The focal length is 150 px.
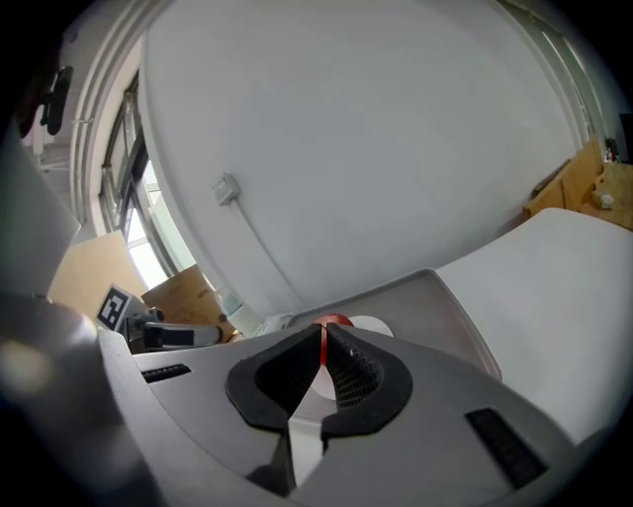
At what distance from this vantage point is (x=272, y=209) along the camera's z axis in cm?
47.1

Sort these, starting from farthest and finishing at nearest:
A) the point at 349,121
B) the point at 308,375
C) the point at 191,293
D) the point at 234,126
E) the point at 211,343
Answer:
the point at 191,293, the point at 234,126, the point at 349,121, the point at 211,343, the point at 308,375

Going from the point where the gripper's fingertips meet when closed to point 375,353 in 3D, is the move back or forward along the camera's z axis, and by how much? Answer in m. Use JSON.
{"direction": "back", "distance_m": 0.039}

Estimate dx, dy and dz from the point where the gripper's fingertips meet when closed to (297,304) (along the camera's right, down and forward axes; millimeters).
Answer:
(-96, 163, 484)

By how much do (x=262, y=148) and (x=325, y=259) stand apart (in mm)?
422

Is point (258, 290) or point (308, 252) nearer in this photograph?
point (308, 252)

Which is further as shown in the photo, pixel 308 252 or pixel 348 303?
pixel 308 252

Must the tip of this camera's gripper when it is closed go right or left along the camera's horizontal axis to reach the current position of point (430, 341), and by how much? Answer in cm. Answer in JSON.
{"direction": "right", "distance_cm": 16.5}

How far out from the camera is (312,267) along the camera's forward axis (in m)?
0.519

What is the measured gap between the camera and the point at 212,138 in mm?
403

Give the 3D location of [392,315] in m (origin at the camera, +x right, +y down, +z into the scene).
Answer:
(0.131, 0.119, 0.254)

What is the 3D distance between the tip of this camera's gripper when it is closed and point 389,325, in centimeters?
20.1

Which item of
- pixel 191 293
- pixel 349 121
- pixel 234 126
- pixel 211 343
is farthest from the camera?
pixel 191 293

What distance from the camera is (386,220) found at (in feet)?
1.376

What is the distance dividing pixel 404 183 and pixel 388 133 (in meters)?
0.152

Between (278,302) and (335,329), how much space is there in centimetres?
57.0

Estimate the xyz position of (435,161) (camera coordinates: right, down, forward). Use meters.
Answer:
(0.330, -0.263, 0.334)

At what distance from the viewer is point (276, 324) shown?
382 mm

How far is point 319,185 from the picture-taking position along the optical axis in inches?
16.51

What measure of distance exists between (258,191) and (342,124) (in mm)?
333

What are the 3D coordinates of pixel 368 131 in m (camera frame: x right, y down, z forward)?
(0.129, -0.339, 0.342)

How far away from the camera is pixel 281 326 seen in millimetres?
383

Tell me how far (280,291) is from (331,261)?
0.254 m

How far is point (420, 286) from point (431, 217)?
0.253 meters

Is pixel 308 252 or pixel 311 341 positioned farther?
pixel 308 252

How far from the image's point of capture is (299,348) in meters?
0.081

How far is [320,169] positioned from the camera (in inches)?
15.85
